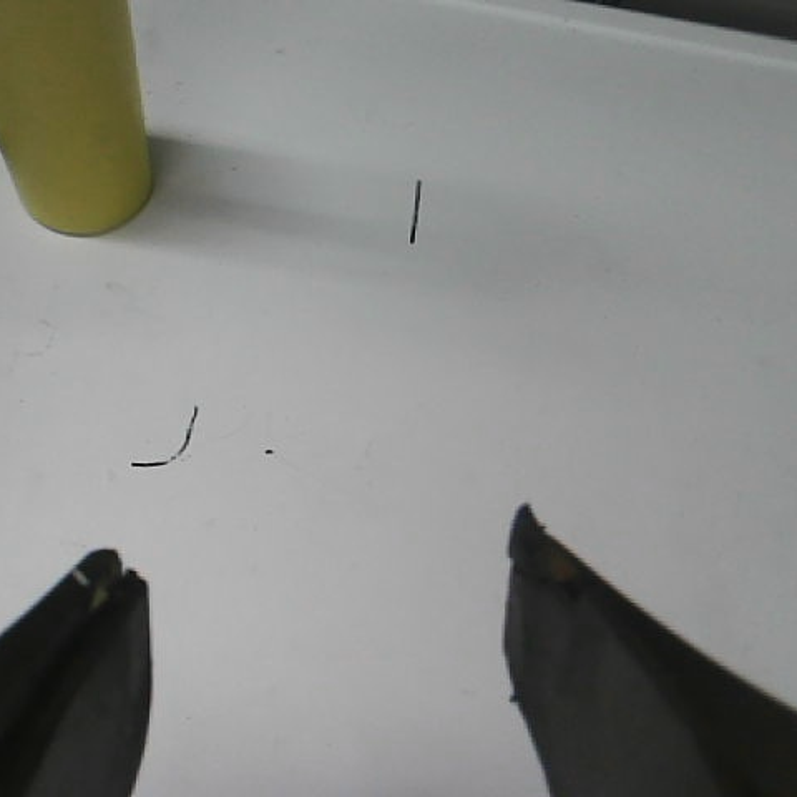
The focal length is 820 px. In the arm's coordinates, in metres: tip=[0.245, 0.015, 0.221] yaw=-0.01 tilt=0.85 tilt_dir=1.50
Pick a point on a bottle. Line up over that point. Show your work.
Bottle: pixel (60, 108)
Where the gripper would land: (289, 732)
Error right in the image ≈ -0.087 m
Error up in the image ≈ 0.208 m
Image right, in the arm's axes = (cos(yaw), sin(yaw)) = (cos(-0.01), sin(-0.01)) = (1.000, -0.010)
Image up, in the arm's axes = (-sin(yaw), cos(yaw)) = (0.010, 1.000)
Move = error right × image right + error up × image up = -0.087 × (1.000, -0.010) + 0.208 × (0.010, 1.000) = (-0.085, 0.209) m
Goal = tip + move = (0.245, 0.015) + (-0.085, 0.209) = (0.160, 0.224) m
Distance to move = √((-0.085)² + 0.209²) = 0.226 m
Lined up before the move (within 0.02 m)? 0.226 ≥ 0.02, so no
